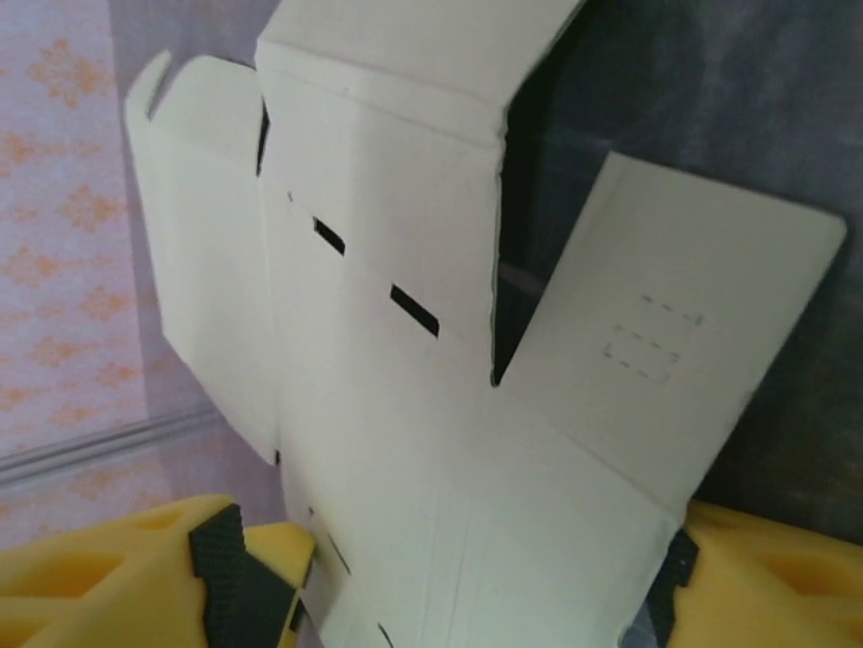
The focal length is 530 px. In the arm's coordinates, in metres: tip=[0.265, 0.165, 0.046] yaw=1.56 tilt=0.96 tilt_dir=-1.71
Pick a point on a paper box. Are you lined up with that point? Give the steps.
Paper box: at (627, 398)
Spot straight below the gripper: (567, 454)
Gap right in the picture: about 0.021 m
Gap up in the picture: about 0.027 m
Picture right, in the arm's axes = (cos(yaw), sin(yaw)) = (cos(1.56), sin(1.56)) = (0.011, 1.000)
Picture up, in the arm's axes = (-sin(yaw), cos(yaw)) = (-1.000, 0.011)
Move = gap right * picture right + gap up * picture up = 0.021 * (0.011, 1.000) + 0.027 * (-1.000, 0.011) = (-0.027, 0.021) m
New position = tip + move = (0.265, 0.165) + (-0.027, 0.021) = (0.238, 0.186) m
Distance to move = sqrt((-0.027)^2 + 0.021^2) = 0.034 m
Lined up (within 0.02 m)? 0.034 >= 0.02, so no
